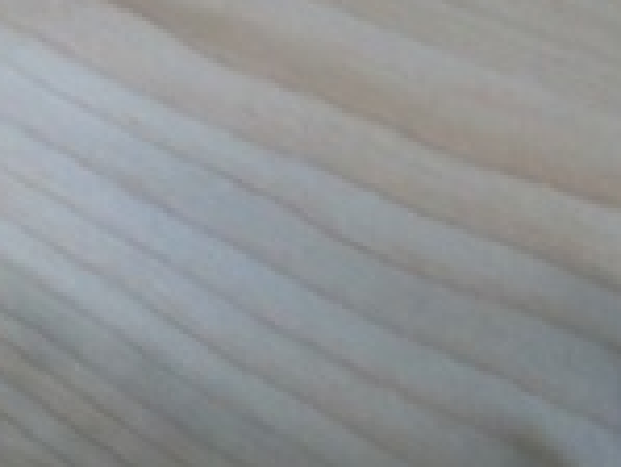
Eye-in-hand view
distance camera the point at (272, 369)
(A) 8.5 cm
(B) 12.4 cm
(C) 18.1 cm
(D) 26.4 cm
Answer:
(B)
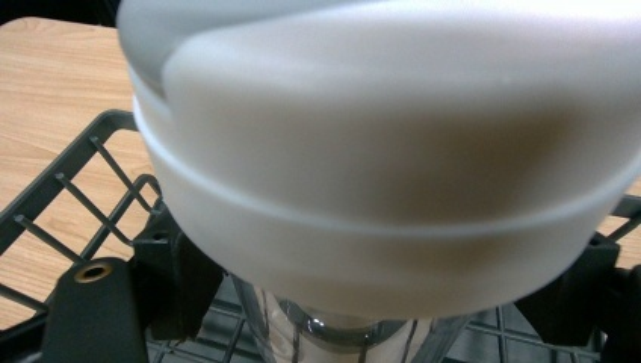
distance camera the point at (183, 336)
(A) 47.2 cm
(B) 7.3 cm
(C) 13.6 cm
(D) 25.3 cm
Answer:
(B)
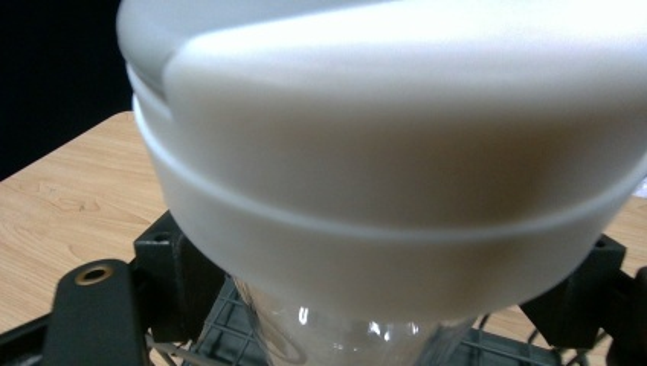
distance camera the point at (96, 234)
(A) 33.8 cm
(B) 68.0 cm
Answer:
(A)
